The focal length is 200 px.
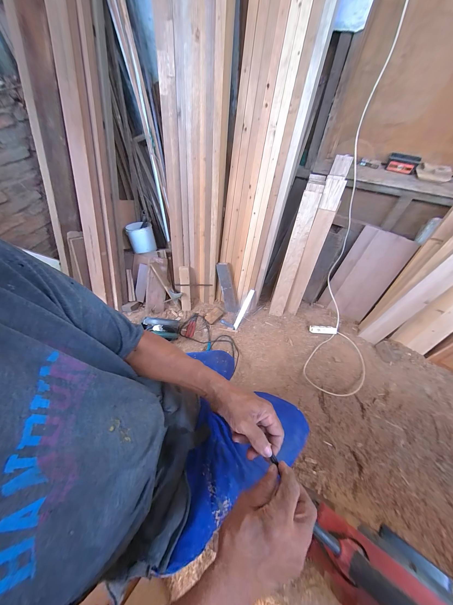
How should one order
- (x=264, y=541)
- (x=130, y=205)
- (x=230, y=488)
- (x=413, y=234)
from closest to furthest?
(x=264, y=541) → (x=230, y=488) → (x=413, y=234) → (x=130, y=205)

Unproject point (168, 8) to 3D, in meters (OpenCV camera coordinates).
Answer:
(-0.185, -0.943, 0.643)

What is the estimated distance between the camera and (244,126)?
2.724ft

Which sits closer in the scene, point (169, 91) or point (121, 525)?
point (121, 525)

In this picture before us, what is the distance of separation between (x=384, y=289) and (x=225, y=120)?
49.33 inches

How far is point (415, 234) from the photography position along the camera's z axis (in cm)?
119.0

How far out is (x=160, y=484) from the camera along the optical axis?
0.33m

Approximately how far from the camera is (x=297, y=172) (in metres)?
1.19

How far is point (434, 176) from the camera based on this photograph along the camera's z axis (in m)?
0.99

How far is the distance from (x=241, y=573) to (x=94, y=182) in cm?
143.4

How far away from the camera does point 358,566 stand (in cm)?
28.1

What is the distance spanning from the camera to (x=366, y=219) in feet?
4.21

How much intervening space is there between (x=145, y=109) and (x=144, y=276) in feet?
2.85

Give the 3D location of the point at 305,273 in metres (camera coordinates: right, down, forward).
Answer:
(0.473, -0.176, 1.201)

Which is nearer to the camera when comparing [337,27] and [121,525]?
[121,525]

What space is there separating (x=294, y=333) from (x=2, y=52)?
1874mm

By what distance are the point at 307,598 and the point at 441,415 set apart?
1.15 metres

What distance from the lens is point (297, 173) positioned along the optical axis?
1.20 metres

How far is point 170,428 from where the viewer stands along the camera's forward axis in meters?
0.37

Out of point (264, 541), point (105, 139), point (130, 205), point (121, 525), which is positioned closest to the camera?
point (264, 541)

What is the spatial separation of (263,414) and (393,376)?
119.0cm

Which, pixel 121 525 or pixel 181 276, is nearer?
pixel 121 525

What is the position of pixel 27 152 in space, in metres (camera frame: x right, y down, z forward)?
(-1.027, -0.774, 1.032)
